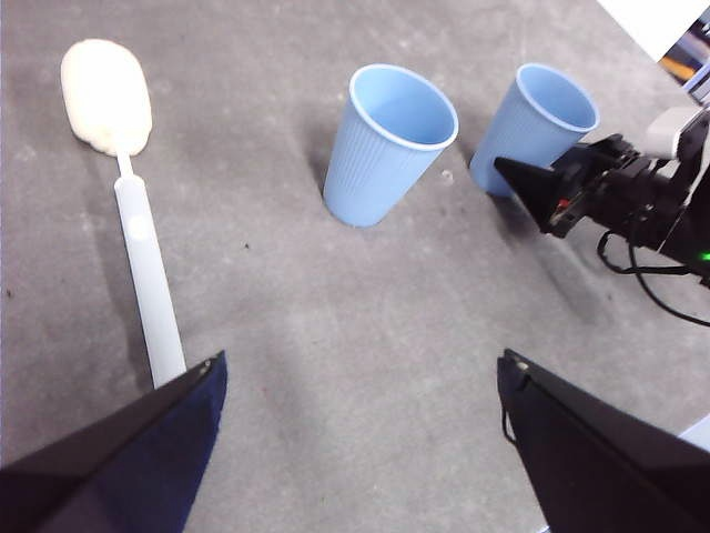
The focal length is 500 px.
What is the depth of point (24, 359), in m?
0.274
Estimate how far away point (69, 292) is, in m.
0.302
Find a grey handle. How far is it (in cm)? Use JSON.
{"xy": [150, 283], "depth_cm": 30.5}
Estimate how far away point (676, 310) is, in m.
0.514
